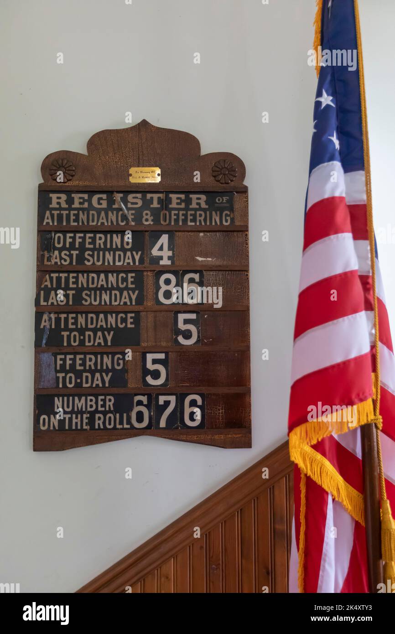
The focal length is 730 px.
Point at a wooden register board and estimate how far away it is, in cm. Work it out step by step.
Location: (142, 293)
Edge pixels: (140, 435), (142, 120)
Apparent span = √((142 - 140)² + (435 - 120)²) = 315 px
True span ≈ 83.9 cm
Depth = focal length · true span / apparent span = 730 · 83.9 / 315 = 194.4 cm
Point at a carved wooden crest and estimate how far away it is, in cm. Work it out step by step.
Location: (144, 153)
Edge pixels: (45, 159), (243, 163)
Apparent span = √((243 - 45)² + (163 - 159)²) = 198 px
True span ≈ 53.8 cm
Depth = focal length · true span / apparent span = 730 · 53.8 / 198 = 198.4 cm
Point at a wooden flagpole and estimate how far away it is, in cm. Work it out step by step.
Location: (371, 504)
Edge pixels: (368, 423), (376, 591)
Apparent span = √((376 - 368)² + (591 - 423)²) = 168 px
True span ≈ 35.2 cm
Depth = focal length · true span / apparent span = 730 · 35.2 / 168 = 153.0 cm
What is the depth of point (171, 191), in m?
1.980
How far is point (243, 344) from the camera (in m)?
1.945
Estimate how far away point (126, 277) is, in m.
1.959
